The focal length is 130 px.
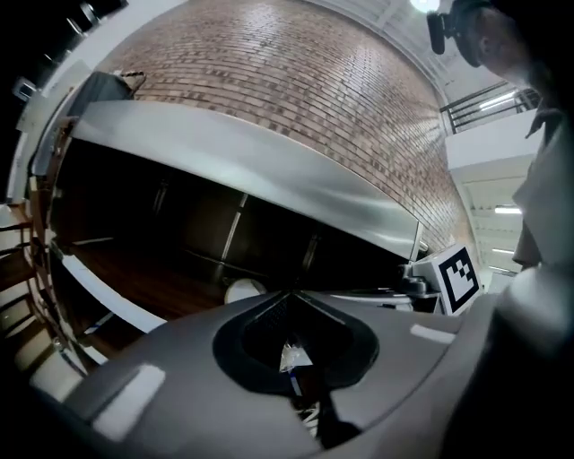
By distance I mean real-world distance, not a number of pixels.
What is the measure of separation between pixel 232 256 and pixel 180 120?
50.3 cm

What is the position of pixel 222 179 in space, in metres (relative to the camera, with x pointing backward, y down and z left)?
(-0.126, -0.048, 0.066)

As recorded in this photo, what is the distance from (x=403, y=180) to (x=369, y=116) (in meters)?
0.56

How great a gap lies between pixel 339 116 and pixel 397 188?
67.6cm

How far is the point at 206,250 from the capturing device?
0.51m

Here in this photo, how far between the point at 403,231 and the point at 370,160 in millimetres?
821

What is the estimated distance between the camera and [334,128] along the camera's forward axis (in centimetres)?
70.3

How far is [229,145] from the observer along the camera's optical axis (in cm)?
12.4

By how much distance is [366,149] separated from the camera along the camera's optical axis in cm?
76.0

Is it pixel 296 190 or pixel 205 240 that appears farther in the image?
pixel 205 240

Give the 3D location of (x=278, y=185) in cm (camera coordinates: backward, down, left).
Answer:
(-13.9, -4.4, 1.0)

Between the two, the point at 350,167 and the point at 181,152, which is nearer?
the point at 181,152

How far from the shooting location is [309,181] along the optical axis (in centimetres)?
14.6

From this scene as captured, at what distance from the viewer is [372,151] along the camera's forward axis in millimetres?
773

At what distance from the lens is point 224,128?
0.12 meters

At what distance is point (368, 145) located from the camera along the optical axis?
763mm

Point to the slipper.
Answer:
(243,290)
